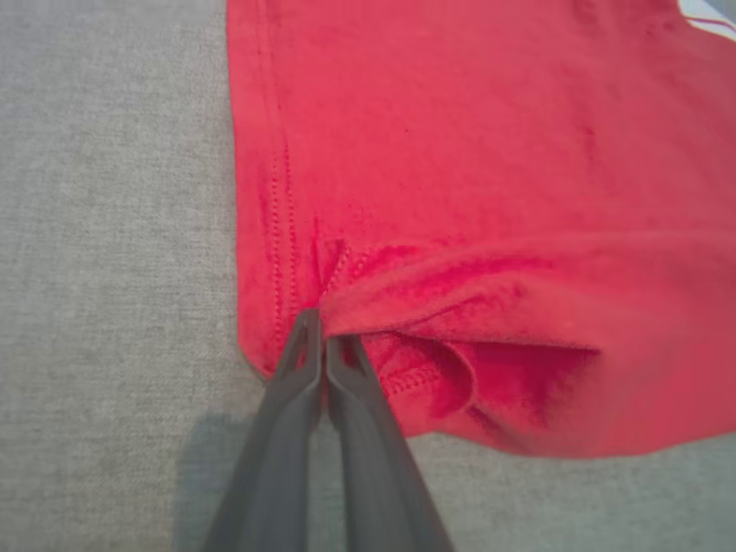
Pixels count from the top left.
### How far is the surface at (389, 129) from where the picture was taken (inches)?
6.0in

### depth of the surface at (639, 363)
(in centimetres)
12.8cm

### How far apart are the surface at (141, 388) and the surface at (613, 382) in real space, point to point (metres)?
0.141m

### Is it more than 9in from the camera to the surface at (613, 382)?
No

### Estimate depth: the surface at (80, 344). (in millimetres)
94mm

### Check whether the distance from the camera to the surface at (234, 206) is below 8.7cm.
No

